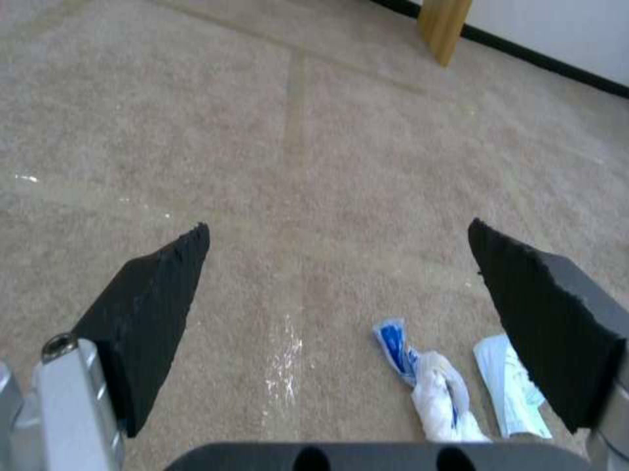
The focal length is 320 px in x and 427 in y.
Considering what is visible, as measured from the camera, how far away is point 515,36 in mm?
1651

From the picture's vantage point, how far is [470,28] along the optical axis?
1633 millimetres

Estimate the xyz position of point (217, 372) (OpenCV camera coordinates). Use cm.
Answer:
(-11.0, 11.2, 35.4)

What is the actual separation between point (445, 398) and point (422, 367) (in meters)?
0.037

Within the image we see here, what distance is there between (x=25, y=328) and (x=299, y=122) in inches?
21.00

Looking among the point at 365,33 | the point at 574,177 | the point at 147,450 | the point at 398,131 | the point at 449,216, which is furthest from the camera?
the point at 365,33

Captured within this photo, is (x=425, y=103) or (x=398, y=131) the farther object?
(x=425, y=103)

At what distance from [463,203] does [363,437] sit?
49.1 centimetres

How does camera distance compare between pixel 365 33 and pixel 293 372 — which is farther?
pixel 365 33

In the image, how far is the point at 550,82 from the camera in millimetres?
1592

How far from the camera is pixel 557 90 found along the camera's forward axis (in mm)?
1524

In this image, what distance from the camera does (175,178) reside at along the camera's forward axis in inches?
20.00

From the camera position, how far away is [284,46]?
93.8 cm

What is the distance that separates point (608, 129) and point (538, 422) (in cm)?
146.1

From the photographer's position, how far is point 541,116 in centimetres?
122.3

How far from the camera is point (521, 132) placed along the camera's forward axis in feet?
3.482

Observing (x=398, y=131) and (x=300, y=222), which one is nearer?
(x=300, y=222)

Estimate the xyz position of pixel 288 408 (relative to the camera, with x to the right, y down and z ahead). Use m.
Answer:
(-0.030, 0.141, 0.352)

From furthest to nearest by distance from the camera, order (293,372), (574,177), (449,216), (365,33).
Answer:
(365,33)
(574,177)
(449,216)
(293,372)

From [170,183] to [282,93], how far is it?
1.189 feet

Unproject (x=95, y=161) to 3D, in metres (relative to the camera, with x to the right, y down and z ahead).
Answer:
(-0.337, -0.088, 0.483)

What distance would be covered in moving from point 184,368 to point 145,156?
300 mm

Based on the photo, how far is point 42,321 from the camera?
13.24 inches
